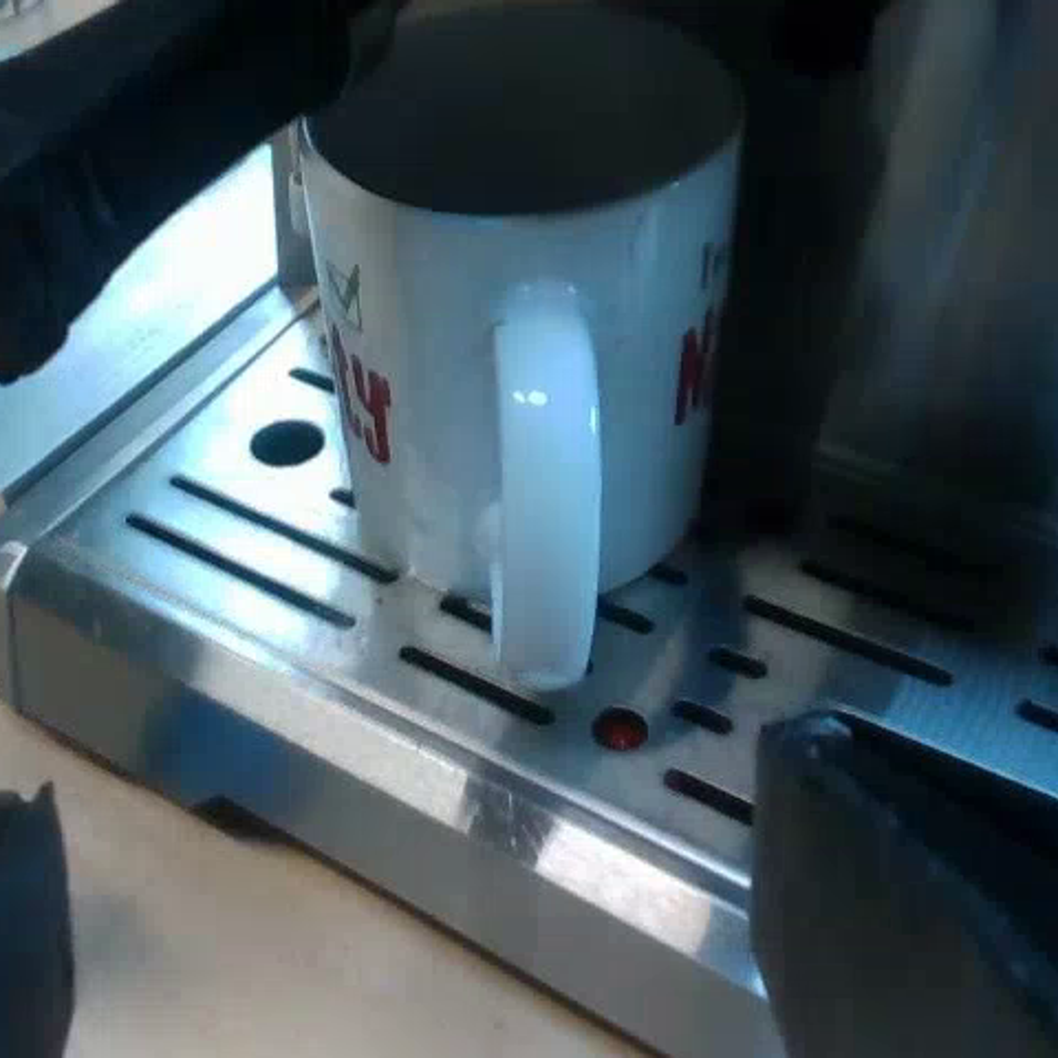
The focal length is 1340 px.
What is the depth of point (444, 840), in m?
0.259
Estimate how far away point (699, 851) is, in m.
0.241
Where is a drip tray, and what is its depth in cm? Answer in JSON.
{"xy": [197, 618], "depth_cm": 29.4}
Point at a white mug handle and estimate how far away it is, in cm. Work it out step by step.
Pixel: (545, 567)
Opposite edges: (546, 283), (546, 688)
Size in pixels = 688 - 283 = 405 px
True size ≈ 7.0 cm
Distance from the camera = focal length · true size / size in pixels = 1340 · 7.0 / 405 = 23.2 cm
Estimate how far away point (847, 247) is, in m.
0.275
